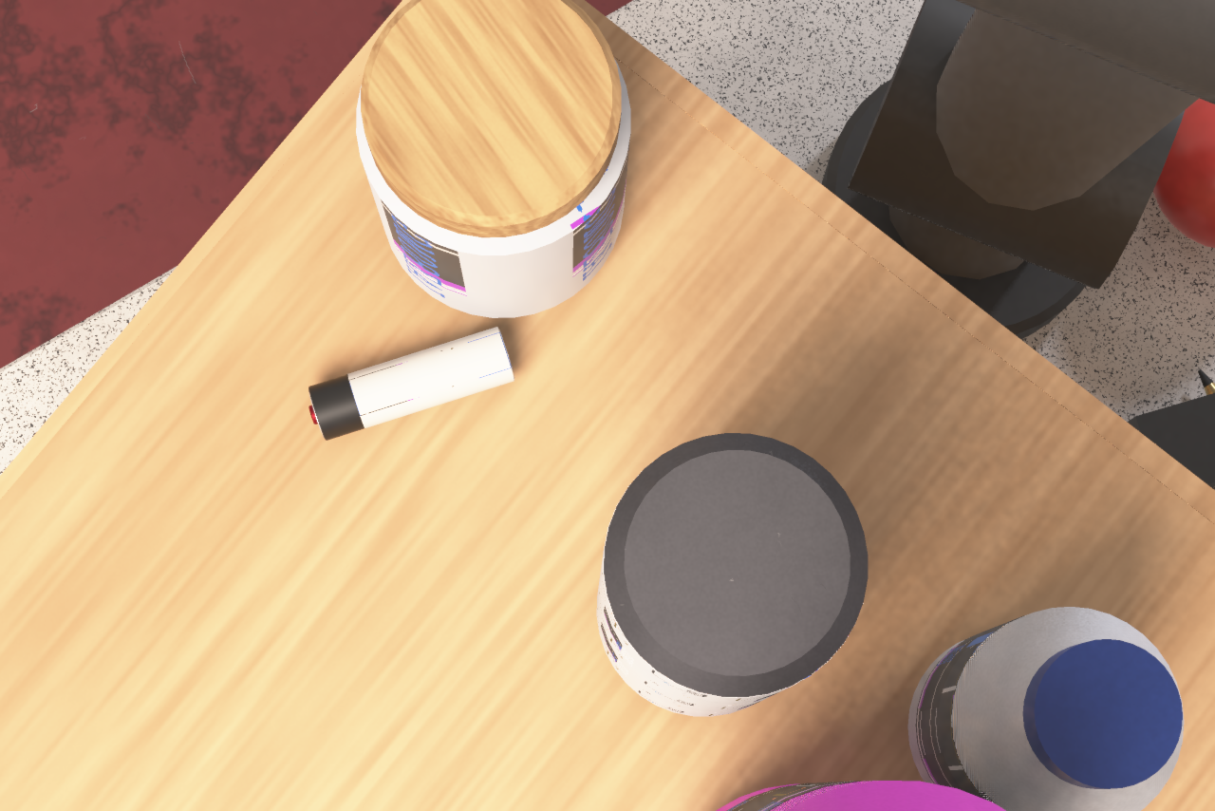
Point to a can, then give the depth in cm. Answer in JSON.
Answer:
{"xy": [729, 574], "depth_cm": 50.2}

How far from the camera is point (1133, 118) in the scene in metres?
0.72

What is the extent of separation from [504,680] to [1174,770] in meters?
0.17

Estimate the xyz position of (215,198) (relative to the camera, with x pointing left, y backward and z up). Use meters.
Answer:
(0.300, -1.940, 0.158)

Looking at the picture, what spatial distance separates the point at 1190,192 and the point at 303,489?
0.55 m

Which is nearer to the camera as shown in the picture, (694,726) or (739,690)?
(739,690)

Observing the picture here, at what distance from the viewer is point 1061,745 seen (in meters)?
0.51

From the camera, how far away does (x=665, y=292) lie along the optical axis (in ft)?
2.12

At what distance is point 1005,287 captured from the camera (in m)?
1.08

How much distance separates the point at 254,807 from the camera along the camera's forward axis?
626mm

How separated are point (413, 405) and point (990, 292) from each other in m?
0.50

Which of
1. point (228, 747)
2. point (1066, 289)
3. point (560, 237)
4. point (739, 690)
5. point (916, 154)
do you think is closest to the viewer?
point (739, 690)

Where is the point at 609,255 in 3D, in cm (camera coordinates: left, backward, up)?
(-0.1, -64.9, 3.8)

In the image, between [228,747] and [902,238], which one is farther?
[902,238]

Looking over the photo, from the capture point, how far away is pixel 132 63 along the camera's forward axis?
6.416ft

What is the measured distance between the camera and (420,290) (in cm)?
64.7

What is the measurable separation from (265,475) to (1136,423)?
20.90 inches

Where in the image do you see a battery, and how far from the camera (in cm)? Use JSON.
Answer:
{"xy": [410, 384], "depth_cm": 62.8}

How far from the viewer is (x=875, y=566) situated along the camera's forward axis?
2.092 ft
